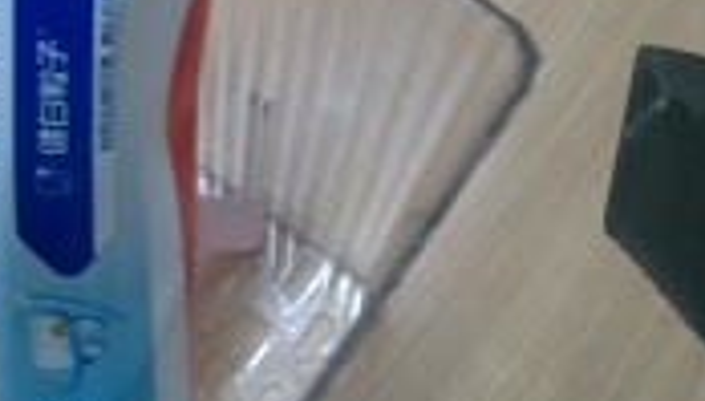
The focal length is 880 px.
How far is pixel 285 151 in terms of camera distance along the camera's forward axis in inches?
7.59

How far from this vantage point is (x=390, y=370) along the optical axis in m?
0.209

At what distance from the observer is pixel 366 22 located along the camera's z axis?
13.8 cm

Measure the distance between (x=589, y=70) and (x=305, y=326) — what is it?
0.106m

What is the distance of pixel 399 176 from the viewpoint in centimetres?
16.5

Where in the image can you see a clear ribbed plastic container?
(451, 6)

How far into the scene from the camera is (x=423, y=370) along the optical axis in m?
0.210

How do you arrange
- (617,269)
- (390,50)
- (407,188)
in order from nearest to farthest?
(390,50), (407,188), (617,269)

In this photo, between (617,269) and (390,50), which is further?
(617,269)

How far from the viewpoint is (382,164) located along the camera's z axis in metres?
0.167

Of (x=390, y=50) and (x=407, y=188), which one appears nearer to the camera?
(x=390, y=50)

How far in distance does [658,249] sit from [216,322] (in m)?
0.124

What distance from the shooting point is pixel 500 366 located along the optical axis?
213 mm

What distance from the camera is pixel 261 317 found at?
20.8 centimetres

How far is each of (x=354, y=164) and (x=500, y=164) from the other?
0.232 feet

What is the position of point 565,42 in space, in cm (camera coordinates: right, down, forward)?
(5.8, -4.4, 25.1)

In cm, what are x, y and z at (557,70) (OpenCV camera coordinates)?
(5.4, -3.6, 24.7)

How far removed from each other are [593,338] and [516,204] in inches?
1.41
